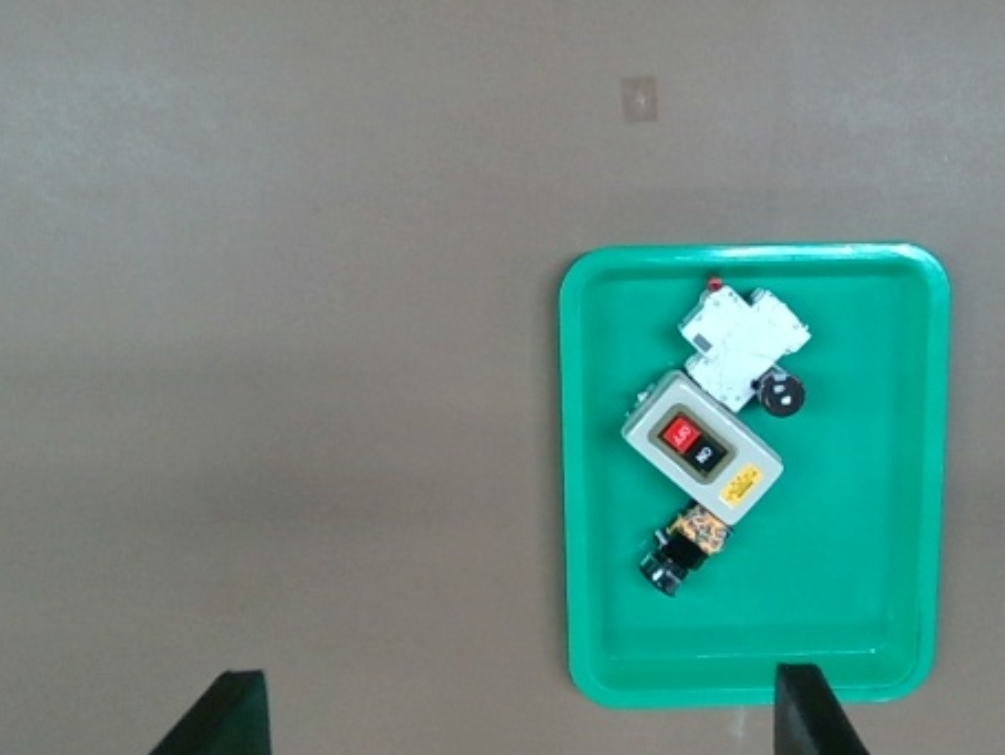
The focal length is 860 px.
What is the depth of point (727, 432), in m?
0.563
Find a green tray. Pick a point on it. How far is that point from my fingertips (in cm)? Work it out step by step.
Where the fingertips would meet: pixel (526, 683), depth ≈ 16.4 cm
Green tray: pixel (826, 576), depth ≈ 63.0 cm
Forward = object depth − fingertip depth = 63.0 − 16.4 = 46.6 cm
Right of the fingertips ≈ 19.2 cm
Down from the fingertips ≈ 9.8 cm
Total distance = √(forward² + right² + down²) = √(46.6² + 19.2² + 9.8²) = 51.3 cm
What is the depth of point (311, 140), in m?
0.585
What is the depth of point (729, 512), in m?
0.571
